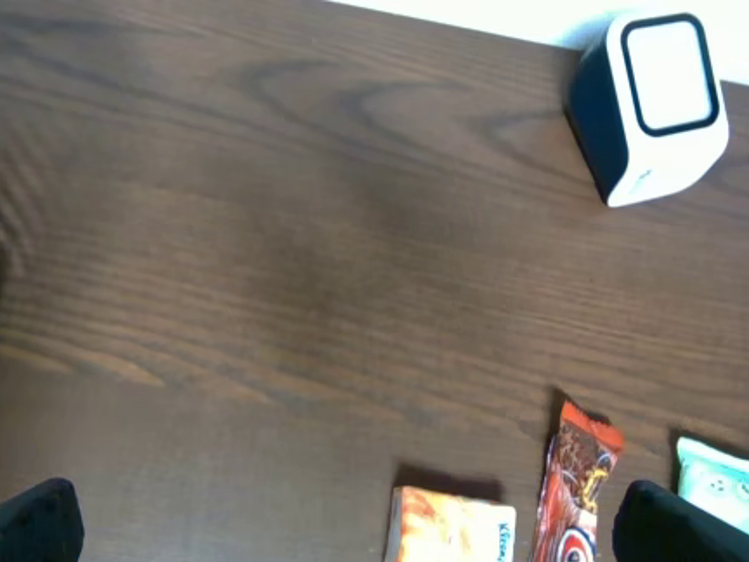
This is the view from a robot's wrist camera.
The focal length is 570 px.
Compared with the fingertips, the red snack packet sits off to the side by 157mm right.
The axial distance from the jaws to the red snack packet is 217mm.
